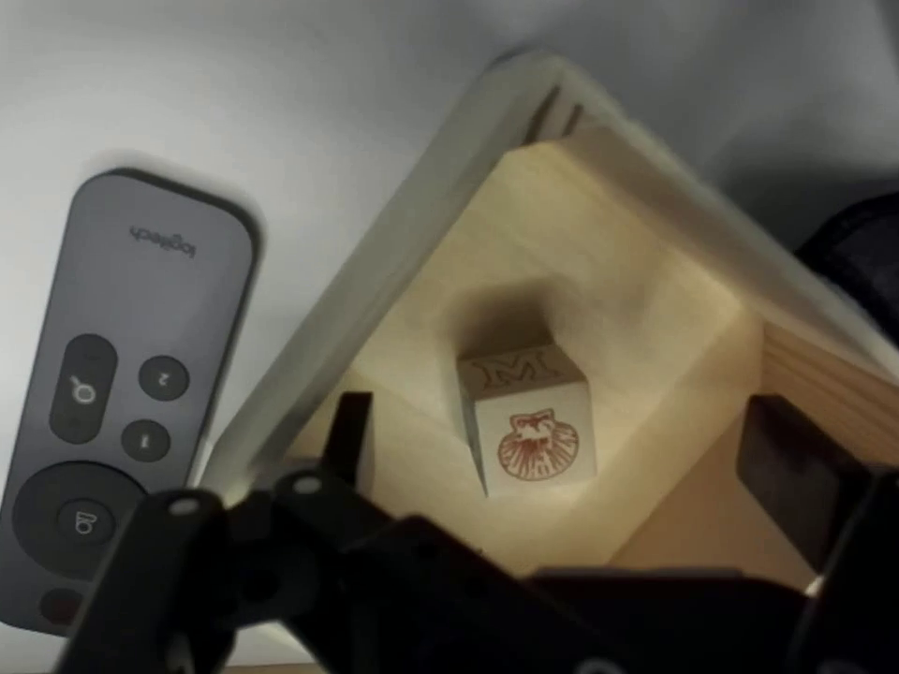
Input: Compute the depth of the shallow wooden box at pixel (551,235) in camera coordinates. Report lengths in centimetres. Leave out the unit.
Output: 19.2
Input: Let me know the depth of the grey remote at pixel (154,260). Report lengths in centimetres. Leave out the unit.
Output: 17.7
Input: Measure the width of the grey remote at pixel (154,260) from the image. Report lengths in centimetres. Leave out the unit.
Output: 4.6
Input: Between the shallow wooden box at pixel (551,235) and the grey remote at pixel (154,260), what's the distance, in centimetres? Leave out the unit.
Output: 10.6
